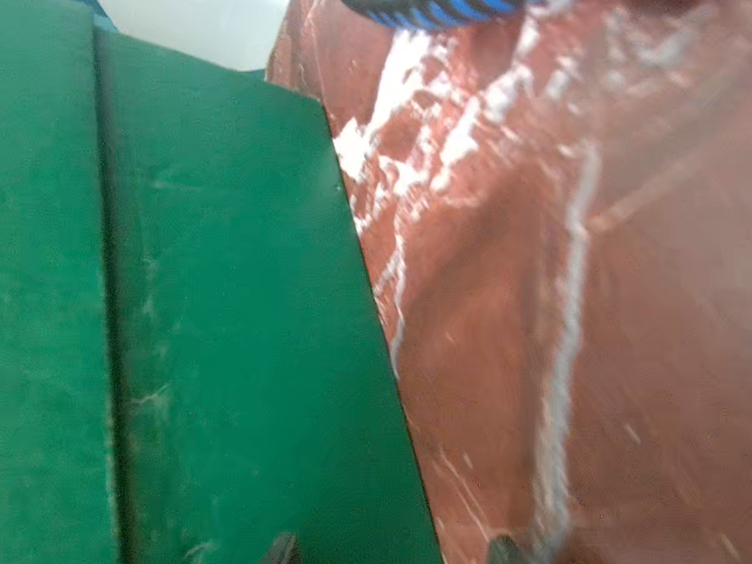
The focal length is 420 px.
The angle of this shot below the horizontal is 36 degrees.
